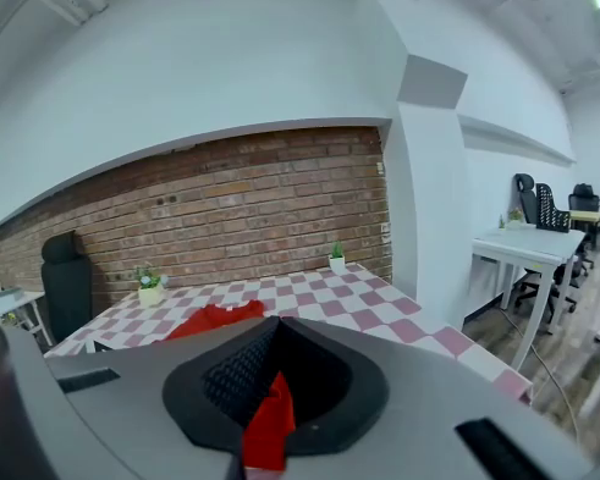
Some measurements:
The point at column 117, row 214 has a depth from the camera of 69.9 centimeters.
The point at column 264, row 156 lies at roughly 78.5 centimeters from the camera.
From where the picture was taken, the point at column 194, row 248 is about 80.2 centimeters away.
As the crow flies, the point at column 163, row 229 to the point at column 433, row 86 is 143.9 centimeters.
The z-distance from the camera to the point at column 307, row 175 is 83.2 centimeters.
The point at column 163, row 229 sits 76.0 centimeters from the camera.
The camera's distance to the point at column 352, row 320 comes out to 48.6 centimeters.
Taking depth into account, the point at column 352, row 320 and the point at column 307, row 175 are 63.7 centimeters apart.
